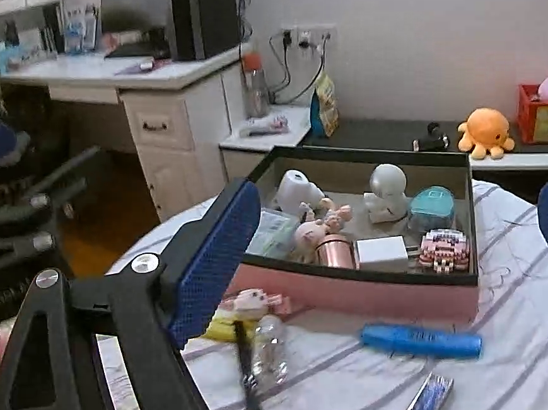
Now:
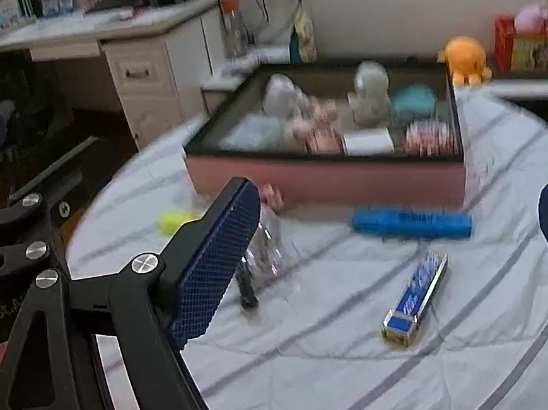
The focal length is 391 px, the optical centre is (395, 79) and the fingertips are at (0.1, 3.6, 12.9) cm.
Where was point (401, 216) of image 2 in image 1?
[410, 333]
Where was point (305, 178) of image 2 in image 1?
[315, 286]
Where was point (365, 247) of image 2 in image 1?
[372, 362]
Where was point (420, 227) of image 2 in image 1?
[428, 345]
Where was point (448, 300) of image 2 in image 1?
out of view
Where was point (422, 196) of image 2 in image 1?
[432, 311]
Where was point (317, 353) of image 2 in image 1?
out of view
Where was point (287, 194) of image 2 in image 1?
[296, 300]
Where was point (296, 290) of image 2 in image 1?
[300, 402]
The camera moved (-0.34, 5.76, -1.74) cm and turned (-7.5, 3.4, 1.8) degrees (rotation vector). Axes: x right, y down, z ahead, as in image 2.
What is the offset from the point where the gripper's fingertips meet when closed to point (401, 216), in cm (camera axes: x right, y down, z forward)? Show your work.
In image 1: (410, 333)
Lens distortion: too large to triangulate
Estimated depth ≈ 31.8 cm
Right of the camera ≈ 0.5 cm
Down from the camera ≈ 11.7 cm
Offset = (right, down, depth) − fingertips = (0.5, 11.7, 31.8) − (0.1, 3.6, 12.9) = (0.4, 8.1, 18.9) cm
Between the fingers? no
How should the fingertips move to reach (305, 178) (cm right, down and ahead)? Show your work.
In image 1: (315, 286)
Lens distortion: too large to triangulate
Estimated depth ≈ 34.3 cm
Right of the camera ≈ -8.3 cm
Down from the camera ≈ 9.1 cm
Offset = (right, down, depth) − fingertips = (-8.3, 9.1, 34.3) − (0.1, 3.6, 12.9) = (-8.4, 5.5, 21.4) cm
Between the fingers? no
